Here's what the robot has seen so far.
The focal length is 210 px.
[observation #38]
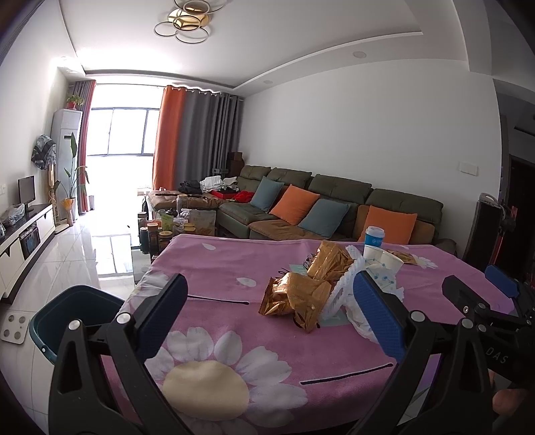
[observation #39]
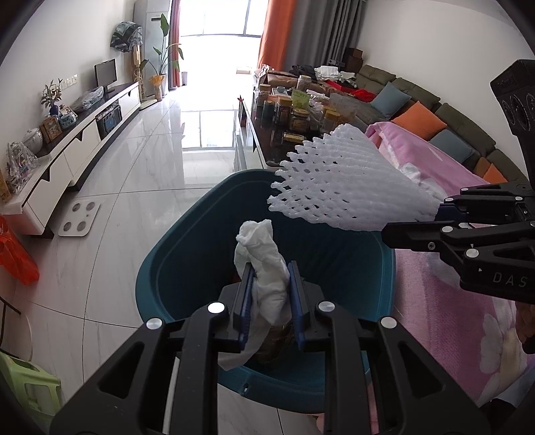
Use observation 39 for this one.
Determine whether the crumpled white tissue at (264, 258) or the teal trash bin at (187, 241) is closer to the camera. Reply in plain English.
The closer one is the crumpled white tissue.

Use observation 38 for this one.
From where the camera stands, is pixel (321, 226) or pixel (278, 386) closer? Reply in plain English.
Pixel (278, 386), by the look of it.

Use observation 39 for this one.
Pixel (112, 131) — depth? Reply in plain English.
The camera is 1.36 m from pixel (112, 131).

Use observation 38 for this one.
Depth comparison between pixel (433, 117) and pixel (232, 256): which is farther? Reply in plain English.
I think pixel (433, 117).

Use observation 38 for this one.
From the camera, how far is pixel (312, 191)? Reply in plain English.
Roughly 2.19 m.

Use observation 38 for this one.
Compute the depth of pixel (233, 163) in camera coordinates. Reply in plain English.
Roughly 3.70 m from the viewpoint.

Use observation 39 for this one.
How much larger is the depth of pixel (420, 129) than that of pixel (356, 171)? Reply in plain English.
Something like 1.23 m.

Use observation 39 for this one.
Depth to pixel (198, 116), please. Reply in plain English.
Estimated at 1.96 m.

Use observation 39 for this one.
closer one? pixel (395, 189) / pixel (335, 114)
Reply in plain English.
It's pixel (395, 189).

